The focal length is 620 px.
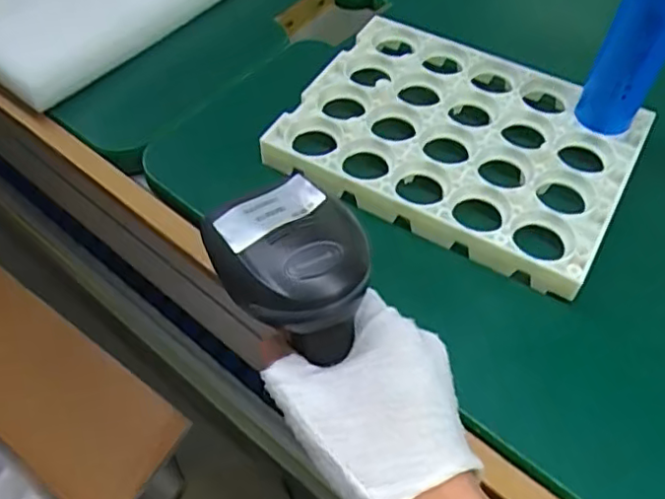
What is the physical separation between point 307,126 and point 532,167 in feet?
0.579

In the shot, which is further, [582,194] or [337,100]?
[337,100]

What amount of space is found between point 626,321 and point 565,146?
0.478 feet

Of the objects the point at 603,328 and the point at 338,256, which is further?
the point at 603,328

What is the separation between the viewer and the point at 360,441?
27.0 centimetres

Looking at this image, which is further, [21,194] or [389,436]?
[21,194]

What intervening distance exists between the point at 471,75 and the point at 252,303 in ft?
1.125

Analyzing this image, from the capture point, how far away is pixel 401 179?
0.466m

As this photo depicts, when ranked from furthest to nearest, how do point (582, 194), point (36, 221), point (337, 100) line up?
point (36, 221), point (337, 100), point (582, 194)

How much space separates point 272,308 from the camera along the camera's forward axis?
0.272 m

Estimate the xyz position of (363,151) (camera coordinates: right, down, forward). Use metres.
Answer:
(0.023, -0.076, 0.483)

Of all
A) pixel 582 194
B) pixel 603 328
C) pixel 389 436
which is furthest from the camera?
pixel 582 194

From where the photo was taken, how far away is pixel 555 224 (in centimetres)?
42.6

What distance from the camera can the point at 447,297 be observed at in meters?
0.451

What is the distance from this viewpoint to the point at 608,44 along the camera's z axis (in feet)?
1.377

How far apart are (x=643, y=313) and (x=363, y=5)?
498mm

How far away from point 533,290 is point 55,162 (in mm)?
434

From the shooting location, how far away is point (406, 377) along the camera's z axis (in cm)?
27.8

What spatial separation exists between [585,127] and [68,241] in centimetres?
95.5

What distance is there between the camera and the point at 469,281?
440mm

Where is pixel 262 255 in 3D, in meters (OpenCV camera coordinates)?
(-0.032, 0.003, 0.281)

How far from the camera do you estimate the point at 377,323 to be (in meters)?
0.296

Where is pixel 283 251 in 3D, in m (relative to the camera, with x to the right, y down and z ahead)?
(-0.022, 0.001, 0.278)
